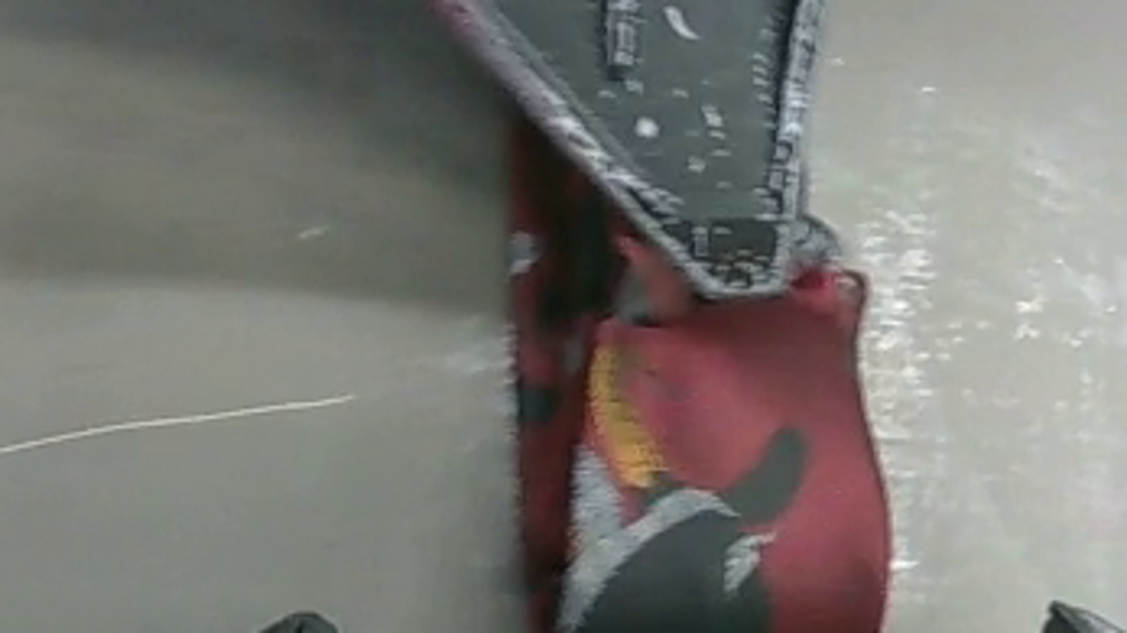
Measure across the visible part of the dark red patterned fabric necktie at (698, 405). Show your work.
Actual span ≈ 4.8 cm
Edges: (518, 405), (862, 405)
Span in the image = 862 − 518 = 344 px
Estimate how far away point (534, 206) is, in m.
0.183
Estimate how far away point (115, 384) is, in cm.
17.1
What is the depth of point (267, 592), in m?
0.169
